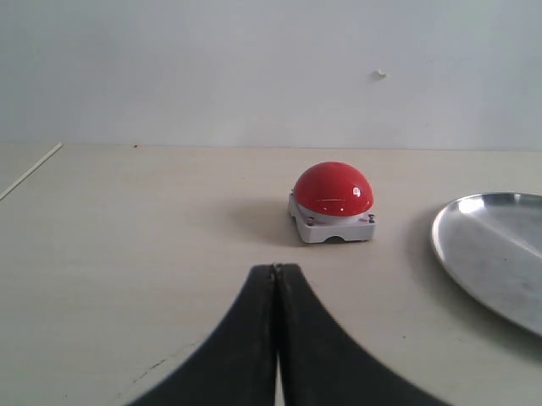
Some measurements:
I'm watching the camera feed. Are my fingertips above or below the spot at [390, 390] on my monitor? Above.
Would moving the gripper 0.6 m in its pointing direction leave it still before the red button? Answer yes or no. No.
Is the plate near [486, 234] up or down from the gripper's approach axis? Down.
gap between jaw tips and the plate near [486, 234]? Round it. 0.44 m.
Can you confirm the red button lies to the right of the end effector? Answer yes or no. Yes.
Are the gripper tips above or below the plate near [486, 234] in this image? Below.
